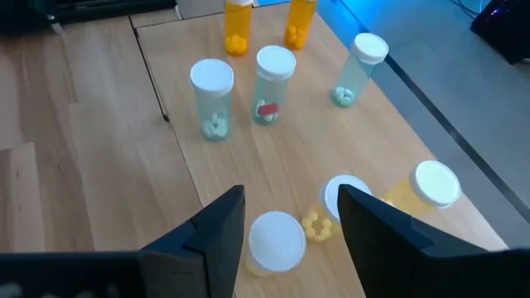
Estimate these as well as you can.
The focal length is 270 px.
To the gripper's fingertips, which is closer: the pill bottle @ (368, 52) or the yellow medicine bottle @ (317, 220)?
yellow medicine bottle
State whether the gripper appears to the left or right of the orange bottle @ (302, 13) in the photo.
left
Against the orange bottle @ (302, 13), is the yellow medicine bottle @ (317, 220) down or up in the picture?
down
